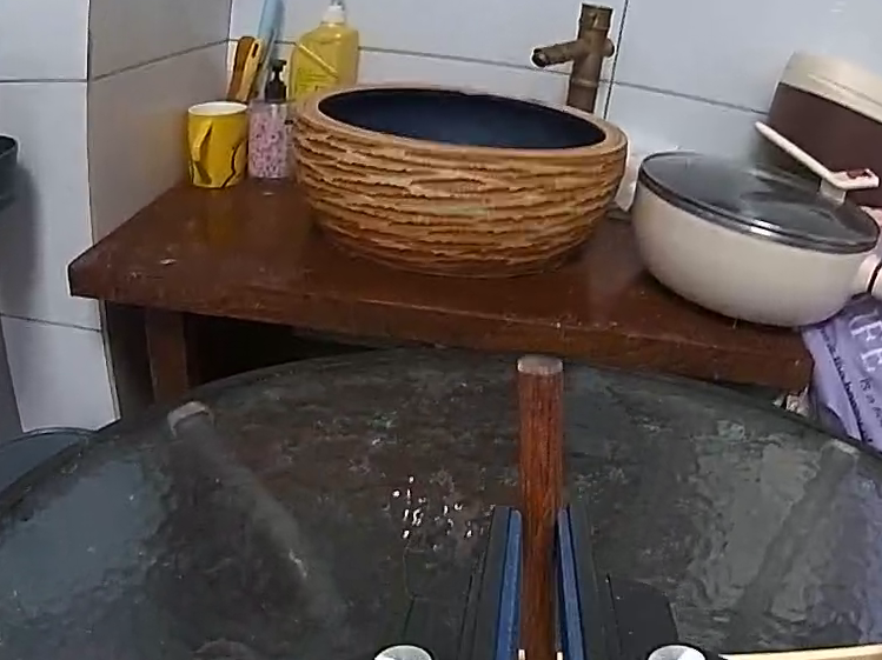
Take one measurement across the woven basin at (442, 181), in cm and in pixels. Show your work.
Physical size ≈ 33.4 cm
Edges: (296, 159), (608, 204)
Apparent size = √((608 − 296)² + (204 − 159)²) = 315 px
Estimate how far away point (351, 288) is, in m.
0.693
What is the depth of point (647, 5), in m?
0.985
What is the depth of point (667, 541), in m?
0.449
